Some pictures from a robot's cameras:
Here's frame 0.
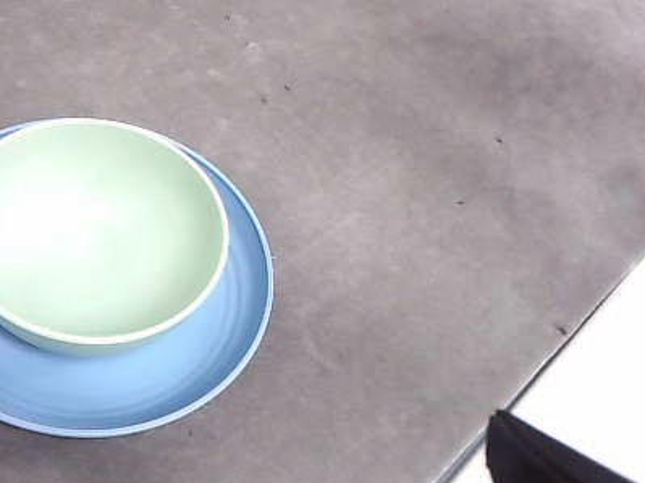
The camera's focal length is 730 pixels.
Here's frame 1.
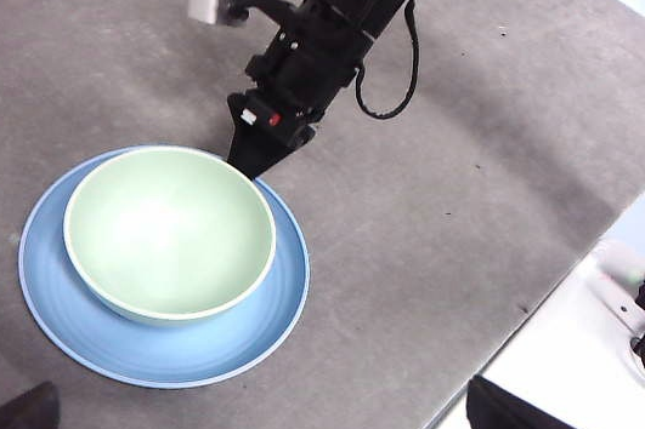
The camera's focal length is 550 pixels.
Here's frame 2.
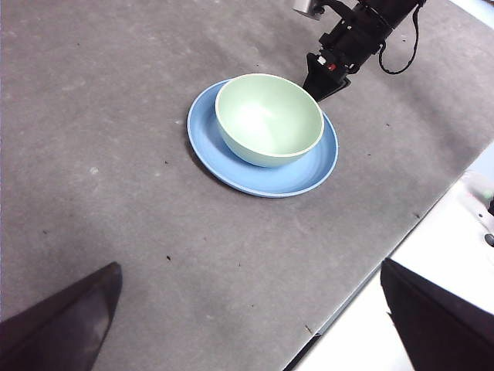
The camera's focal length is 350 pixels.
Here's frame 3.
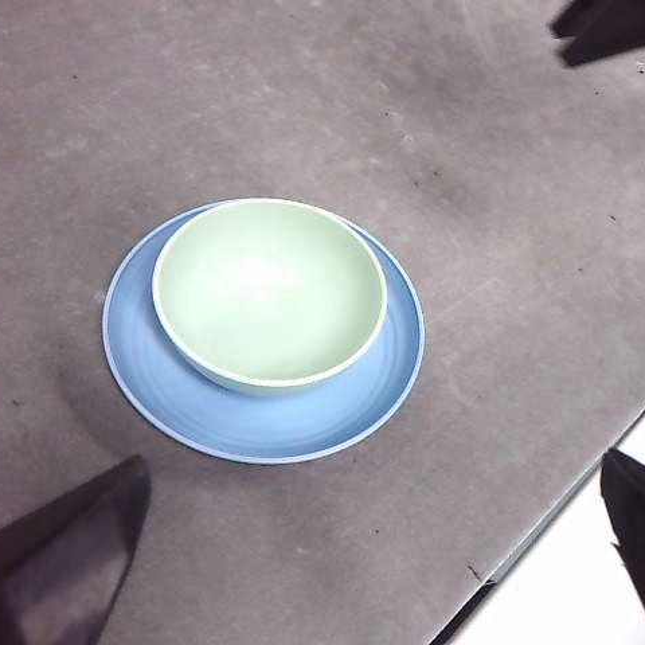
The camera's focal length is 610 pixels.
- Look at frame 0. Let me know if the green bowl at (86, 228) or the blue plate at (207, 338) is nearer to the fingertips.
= blue plate
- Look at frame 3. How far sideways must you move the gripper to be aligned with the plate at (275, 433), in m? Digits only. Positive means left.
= +0.063
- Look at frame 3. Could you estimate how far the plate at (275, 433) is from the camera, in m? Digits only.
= 0.368
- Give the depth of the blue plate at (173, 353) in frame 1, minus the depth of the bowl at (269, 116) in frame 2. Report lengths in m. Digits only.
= -0.113
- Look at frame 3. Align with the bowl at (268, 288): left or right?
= left
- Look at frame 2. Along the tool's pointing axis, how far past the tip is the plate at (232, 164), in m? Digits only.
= 0.313
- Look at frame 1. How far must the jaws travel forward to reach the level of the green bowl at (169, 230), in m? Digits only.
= 0.299
